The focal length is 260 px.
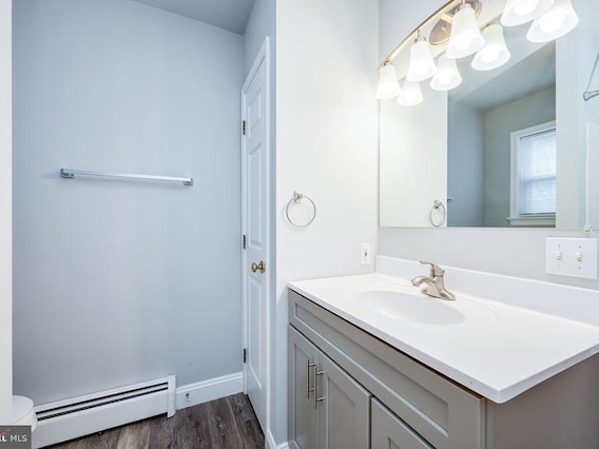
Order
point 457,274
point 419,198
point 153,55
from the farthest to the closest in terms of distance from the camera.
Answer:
point 153,55
point 419,198
point 457,274

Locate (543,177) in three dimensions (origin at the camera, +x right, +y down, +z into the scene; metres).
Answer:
(0.79, -0.15, 0.85)

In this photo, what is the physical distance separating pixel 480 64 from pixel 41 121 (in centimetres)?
207

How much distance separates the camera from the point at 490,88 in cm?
102

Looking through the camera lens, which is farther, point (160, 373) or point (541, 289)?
point (160, 373)

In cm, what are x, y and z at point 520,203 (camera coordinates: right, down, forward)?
(76, -7, 91)

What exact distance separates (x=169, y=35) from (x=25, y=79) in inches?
30.8

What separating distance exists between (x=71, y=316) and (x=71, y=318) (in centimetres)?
1

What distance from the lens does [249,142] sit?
1.65m

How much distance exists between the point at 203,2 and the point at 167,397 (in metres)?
2.32

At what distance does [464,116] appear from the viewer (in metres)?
1.11

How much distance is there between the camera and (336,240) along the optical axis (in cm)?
135

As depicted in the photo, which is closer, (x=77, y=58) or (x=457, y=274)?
(x=457, y=274)

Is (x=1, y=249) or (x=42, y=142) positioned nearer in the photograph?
(x=1, y=249)

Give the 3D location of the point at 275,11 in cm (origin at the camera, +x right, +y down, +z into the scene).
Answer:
(-11, -96, 118)

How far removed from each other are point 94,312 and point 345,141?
1661 mm

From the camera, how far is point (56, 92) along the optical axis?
4.47 ft

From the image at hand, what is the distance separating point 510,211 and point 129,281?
188 cm

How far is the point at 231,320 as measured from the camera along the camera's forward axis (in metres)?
1.77

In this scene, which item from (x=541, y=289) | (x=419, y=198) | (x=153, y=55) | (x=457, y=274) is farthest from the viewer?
(x=153, y=55)

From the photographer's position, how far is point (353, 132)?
1.39 meters

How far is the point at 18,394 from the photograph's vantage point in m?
1.30

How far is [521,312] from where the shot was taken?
0.83 m
